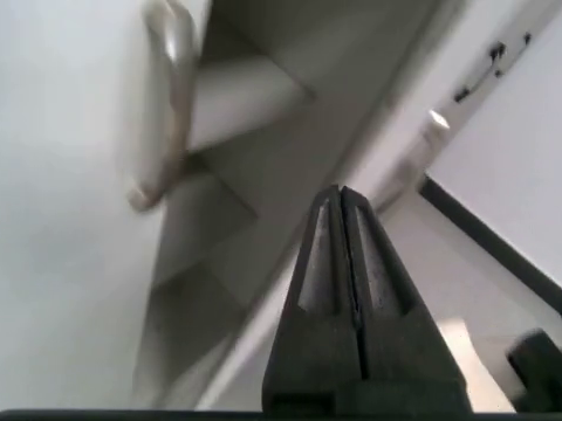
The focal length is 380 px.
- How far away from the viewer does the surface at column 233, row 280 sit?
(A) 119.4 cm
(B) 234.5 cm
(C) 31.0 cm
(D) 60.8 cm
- (D) 60.8 cm
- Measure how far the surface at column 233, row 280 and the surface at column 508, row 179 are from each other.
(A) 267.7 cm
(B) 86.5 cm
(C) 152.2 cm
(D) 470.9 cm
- (B) 86.5 cm
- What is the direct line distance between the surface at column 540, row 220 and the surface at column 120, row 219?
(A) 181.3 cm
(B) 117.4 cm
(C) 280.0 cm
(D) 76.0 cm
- (B) 117.4 cm
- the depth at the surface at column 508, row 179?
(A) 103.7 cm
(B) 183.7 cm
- (A) 103.7 cm
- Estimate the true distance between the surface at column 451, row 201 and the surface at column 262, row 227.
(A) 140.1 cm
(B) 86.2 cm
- (B) 86.2 cm
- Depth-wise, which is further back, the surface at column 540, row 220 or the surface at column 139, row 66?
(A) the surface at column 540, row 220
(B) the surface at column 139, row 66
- (A) the surface at column 540, row 220
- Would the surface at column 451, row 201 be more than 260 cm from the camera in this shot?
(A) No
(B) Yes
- (A) No
